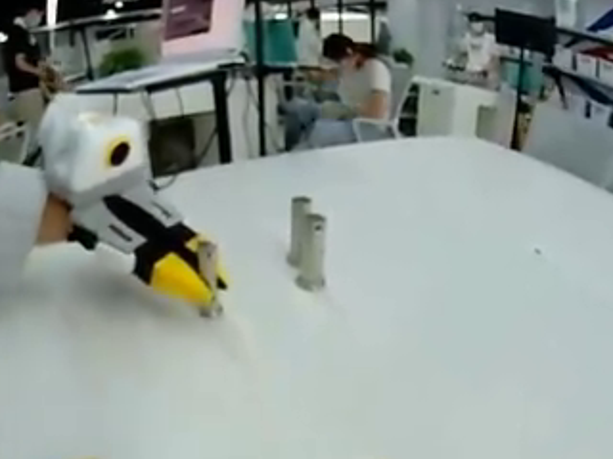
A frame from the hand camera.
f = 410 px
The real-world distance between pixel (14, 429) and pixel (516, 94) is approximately 4.243 m.
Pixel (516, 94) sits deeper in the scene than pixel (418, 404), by 3.201 m.
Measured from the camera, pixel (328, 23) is 5.302 m away.
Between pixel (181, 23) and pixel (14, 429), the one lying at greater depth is pixel (181, 23).
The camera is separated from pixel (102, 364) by 0.253 m.
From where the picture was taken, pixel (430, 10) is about 4.833 m away.
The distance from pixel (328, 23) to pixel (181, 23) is 5.132 m.
